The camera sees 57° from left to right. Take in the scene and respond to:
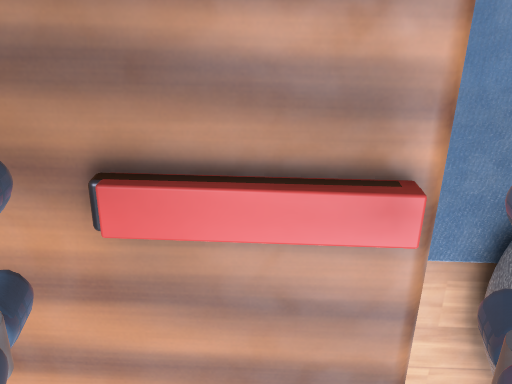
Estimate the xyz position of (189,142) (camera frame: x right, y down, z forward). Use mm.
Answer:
(-27, -20, 195)

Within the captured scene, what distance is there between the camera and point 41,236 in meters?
0.214

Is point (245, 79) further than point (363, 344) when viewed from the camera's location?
No

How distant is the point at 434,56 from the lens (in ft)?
0.585

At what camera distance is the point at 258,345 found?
234mm

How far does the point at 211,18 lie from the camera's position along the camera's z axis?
0.176 metres

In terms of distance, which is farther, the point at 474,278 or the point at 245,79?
the point at 474,278

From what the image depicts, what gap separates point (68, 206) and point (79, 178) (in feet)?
0.049

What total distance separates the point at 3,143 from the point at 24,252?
0.171 ft

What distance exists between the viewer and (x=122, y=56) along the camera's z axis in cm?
18.2

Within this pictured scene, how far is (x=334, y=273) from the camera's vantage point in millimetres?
217

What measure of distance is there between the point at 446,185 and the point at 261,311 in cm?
86.2

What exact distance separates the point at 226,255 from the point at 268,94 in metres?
0.075

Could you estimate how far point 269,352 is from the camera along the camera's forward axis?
23.6cm

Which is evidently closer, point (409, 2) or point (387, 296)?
point (409, 2)

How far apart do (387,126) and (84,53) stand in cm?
12.2

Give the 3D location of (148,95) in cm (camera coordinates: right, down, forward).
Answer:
(-4.3, -3.8, 18.8)

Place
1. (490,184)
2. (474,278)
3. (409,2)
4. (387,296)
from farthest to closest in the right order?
(474,278)
(490,184)
(387,296)
(409,2)

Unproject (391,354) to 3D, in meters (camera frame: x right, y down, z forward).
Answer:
(0.067, 0.080, 0.234)

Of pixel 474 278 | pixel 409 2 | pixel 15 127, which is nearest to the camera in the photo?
pixel 409 2

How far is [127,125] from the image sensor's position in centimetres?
19.3

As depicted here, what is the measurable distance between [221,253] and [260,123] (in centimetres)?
6.3

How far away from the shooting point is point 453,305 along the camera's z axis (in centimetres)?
112.7
